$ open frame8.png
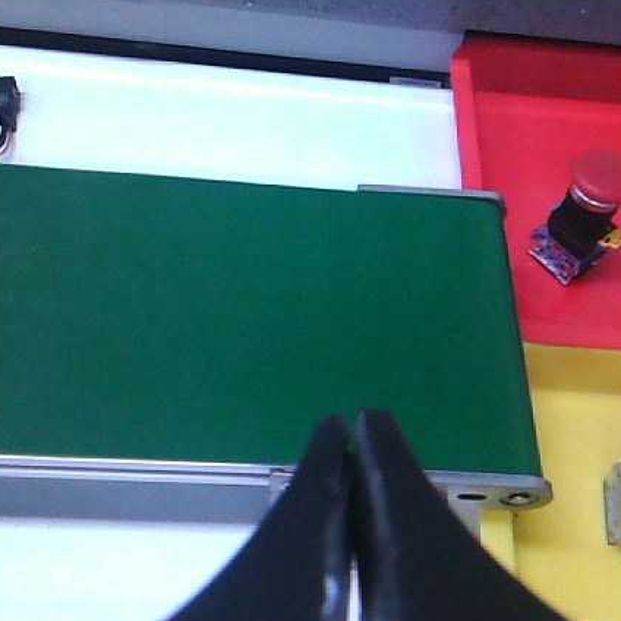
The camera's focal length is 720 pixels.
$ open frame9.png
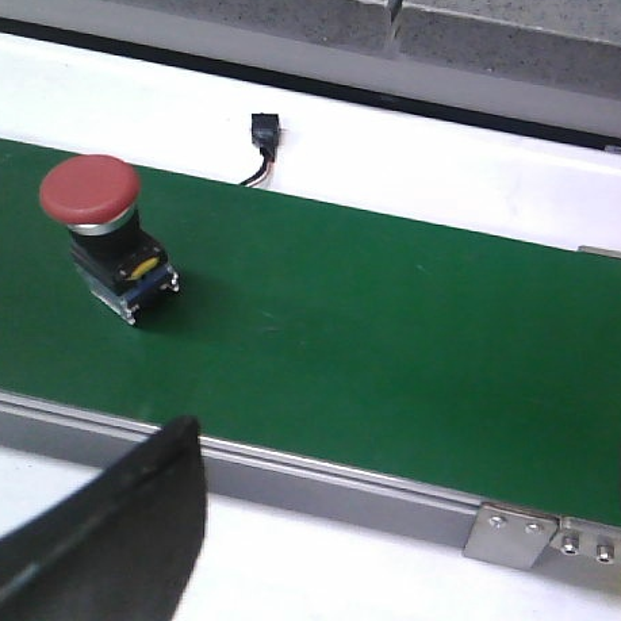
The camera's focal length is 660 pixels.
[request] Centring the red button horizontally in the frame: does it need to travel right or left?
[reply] right
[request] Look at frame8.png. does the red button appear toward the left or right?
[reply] right
